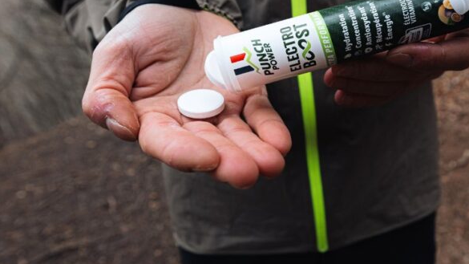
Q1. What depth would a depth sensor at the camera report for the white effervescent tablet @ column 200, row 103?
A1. 283 mm

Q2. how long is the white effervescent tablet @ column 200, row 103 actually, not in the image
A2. 24 mm

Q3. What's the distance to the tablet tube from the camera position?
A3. 266 mm

